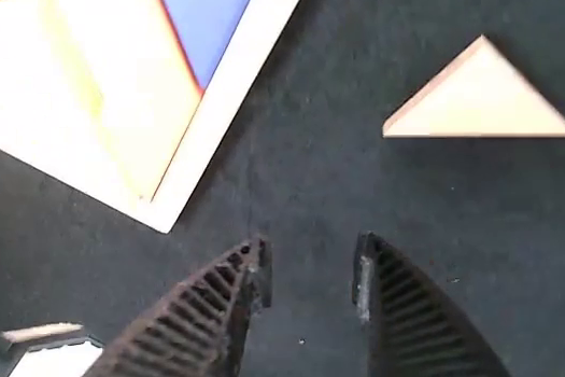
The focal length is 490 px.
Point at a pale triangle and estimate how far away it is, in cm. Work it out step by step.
Pixel: (479, 99)
Opposite edges: (477, 38), (477, 137)
Apparent size = 137 − 38 = 99 px
True size ≈ 2.8 cm
Depth = focal length × true size / apparent size = 490 × 2.8 / 99 = 13.9 cm
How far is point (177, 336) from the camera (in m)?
0.095
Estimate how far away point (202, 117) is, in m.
0.147
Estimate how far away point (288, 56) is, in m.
0.138
